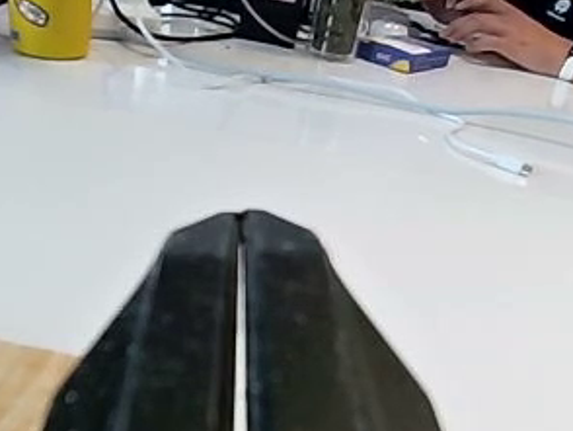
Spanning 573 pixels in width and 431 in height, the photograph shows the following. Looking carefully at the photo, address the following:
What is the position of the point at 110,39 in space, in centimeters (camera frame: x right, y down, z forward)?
(-18.4, -18.4, 60.0)

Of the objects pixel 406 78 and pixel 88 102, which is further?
pixel 406 78

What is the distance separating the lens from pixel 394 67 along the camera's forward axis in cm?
70.0

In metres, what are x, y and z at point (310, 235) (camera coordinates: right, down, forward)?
(0.003, 0.003, 0.086)

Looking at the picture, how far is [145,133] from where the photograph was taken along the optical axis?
387mm

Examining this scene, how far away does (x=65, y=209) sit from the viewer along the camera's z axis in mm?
277

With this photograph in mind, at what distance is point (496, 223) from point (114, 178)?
0.226 m

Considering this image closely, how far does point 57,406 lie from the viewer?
0.198 ft

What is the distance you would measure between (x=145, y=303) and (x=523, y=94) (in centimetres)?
70.5

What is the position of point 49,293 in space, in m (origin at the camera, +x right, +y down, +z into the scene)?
(-0.091, 0.030, 0.220)

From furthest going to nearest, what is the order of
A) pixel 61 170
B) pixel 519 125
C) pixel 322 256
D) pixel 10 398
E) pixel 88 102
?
pixel 519 125 → pixel 88 102 → pixel 61 170 → pixel 10 398 → pixel 322 256

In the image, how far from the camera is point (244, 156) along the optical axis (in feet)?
1.256

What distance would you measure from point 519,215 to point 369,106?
208 millimetres

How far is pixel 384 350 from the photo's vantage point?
0.068 m

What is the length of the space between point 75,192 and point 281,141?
0.558ft

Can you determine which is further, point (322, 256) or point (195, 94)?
point (195, 94)

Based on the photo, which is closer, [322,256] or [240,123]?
[322,256]

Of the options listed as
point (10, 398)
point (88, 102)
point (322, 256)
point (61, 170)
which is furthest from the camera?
point (88, 102)

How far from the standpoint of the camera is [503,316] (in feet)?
0.905

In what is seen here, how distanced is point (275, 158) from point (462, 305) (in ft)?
0.529

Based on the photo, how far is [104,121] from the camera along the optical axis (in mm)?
390

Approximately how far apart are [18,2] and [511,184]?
414 mm

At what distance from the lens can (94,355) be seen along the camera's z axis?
64mm
